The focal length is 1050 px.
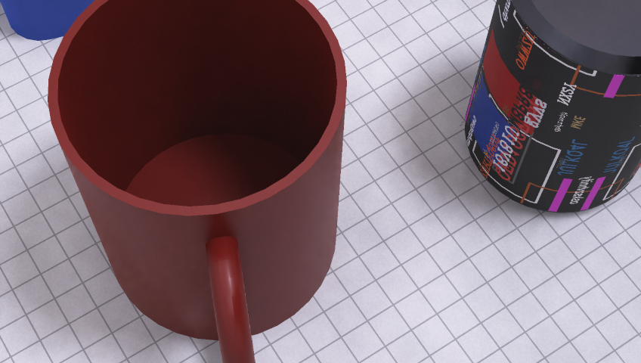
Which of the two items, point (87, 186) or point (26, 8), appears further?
point (26, 8)

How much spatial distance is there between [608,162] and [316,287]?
0.12 metres

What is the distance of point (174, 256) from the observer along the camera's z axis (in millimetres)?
329

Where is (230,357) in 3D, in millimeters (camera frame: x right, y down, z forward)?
(-27, 53, 314)

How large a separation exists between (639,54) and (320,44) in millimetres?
101

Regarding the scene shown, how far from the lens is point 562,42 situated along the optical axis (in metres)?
0.33

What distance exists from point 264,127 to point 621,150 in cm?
13.9

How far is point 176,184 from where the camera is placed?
0.42m

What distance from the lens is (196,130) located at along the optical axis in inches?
16.92

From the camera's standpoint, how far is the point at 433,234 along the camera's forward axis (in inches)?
16.56

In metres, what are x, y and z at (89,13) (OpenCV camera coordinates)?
(-0.073, -0.053, 0.332)

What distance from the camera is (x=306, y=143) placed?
41.0 cm

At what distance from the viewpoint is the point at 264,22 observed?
358 mm

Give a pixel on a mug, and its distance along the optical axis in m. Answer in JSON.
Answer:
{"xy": [204, 143], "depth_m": 0.434}

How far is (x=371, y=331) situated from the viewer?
40.2 centimetres

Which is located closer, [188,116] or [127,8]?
[127,8]

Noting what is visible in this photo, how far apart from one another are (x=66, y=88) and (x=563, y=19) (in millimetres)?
159

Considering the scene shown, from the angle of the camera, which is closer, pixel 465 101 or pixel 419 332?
pixel 419 332
